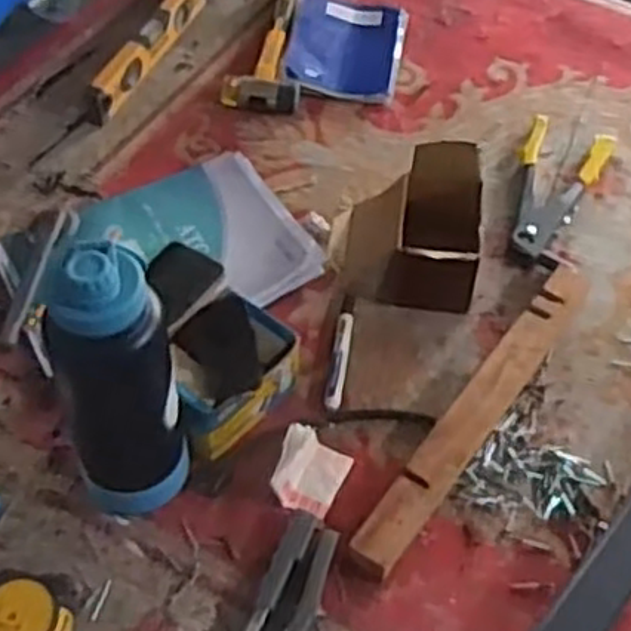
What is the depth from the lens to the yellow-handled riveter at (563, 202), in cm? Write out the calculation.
Opposite edges: (548, 119), (509, 258)
True size parallel to the image plane ≈ 17.6 cm
Size in the image = √((548 - 509)² + (258 - 119)²) = 144 px
Focal length ≈ 930 px
Distance from the camera = focal length × true size / size in the image = 930 × 17.6 / 144 = 113.7 cm
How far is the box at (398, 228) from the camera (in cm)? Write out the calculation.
Opposite edges: (430, 142), (430, 312)
True size parallel to the image plane ≈ 18.4 cm
Size in the image = 312 - 142 = 170 px
Distance from the camera = focal length × true size / size in the image = 930 × 18.4 / 170 = 100.7 cm
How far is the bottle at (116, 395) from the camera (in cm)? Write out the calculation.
Opposite edges: (88, 241), (139, 516)
True size parallel to the image plane ≈ 22.5 cm
Size in the image = √((139 - 88)² + (516 - 241)²) = 280 px
Distance from the camera = focal length × true size / size in the image = 930 × 22.5 / 280 = 74.7 cm
